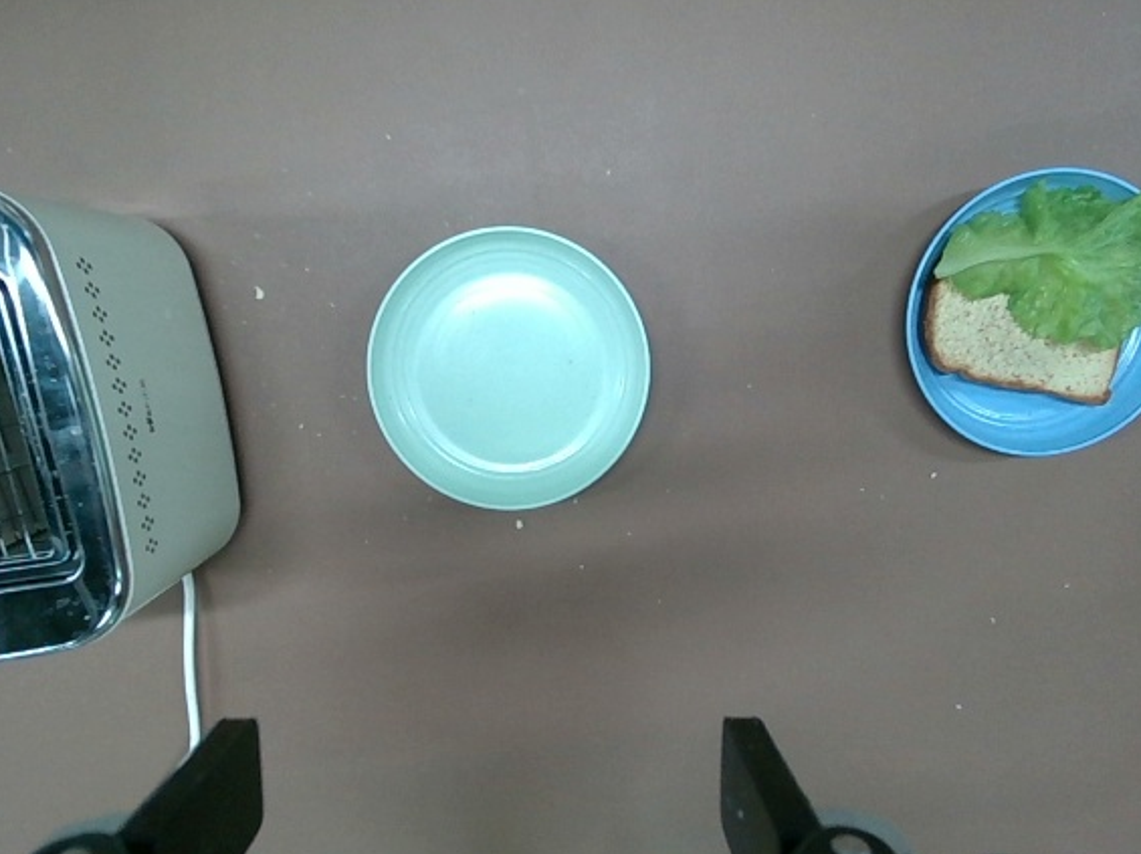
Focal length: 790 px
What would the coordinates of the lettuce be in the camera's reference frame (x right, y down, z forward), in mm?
360, -117, 518

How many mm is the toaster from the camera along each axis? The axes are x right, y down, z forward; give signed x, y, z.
-248, -54, 389

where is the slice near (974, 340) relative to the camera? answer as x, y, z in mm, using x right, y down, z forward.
302, -69, 545

